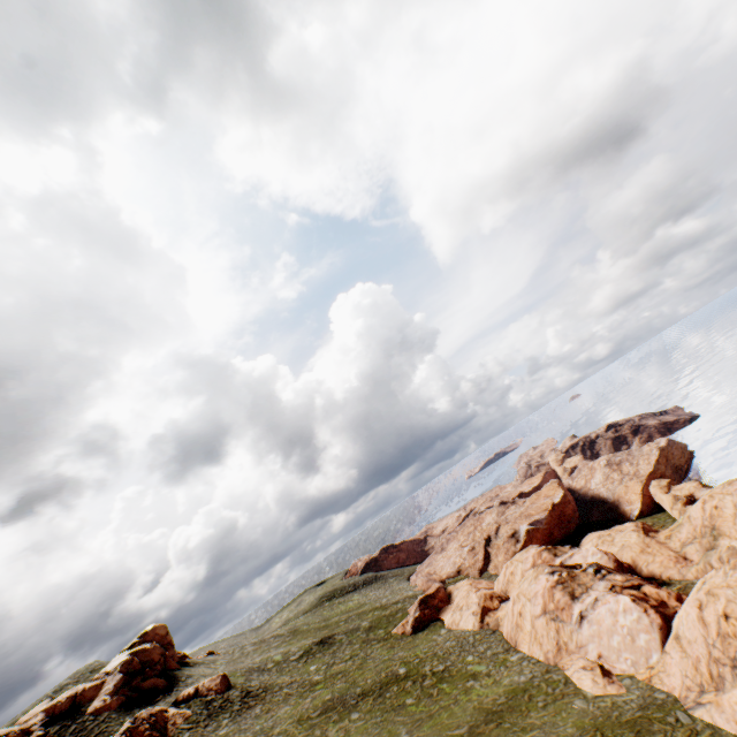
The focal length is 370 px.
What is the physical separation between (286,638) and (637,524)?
58.4 m

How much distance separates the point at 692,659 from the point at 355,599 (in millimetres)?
65944

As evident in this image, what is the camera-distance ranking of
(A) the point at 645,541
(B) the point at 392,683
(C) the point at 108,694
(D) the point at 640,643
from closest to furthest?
(D) the point at 640,643 → (B) the point at 392,683 → (C) the point at 108,694 → (A) the point at 645,541

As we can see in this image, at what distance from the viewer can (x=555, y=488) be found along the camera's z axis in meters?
78.8

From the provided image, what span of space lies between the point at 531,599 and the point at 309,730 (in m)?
23.2

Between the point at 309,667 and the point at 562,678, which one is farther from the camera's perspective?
the point at 309,667

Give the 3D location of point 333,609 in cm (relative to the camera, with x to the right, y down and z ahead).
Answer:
(-715, 4910, 7500)

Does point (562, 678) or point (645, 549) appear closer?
point (562, 678)

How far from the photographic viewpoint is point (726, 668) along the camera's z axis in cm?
2094

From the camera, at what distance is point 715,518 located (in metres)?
43.2

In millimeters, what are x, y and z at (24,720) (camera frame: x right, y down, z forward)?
(-37866, 38754, 40594)

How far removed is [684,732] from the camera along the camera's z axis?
63.9ft

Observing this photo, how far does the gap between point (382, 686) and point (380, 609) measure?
3025 cm

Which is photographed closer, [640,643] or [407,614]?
[640,643]

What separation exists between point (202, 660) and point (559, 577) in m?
54.8

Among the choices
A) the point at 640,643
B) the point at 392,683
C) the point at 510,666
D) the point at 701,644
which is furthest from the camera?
the point at 392,683

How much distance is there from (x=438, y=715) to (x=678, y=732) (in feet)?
51.8

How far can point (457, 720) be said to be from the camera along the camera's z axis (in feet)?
86.4

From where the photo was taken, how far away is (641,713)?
21797 millimetres

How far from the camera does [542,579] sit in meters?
36.5

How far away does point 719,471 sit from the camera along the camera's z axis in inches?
2744

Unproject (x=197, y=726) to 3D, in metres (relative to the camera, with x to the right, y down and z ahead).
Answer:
(-17.52, 36.63, 37.75)

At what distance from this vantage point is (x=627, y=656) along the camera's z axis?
27.2m
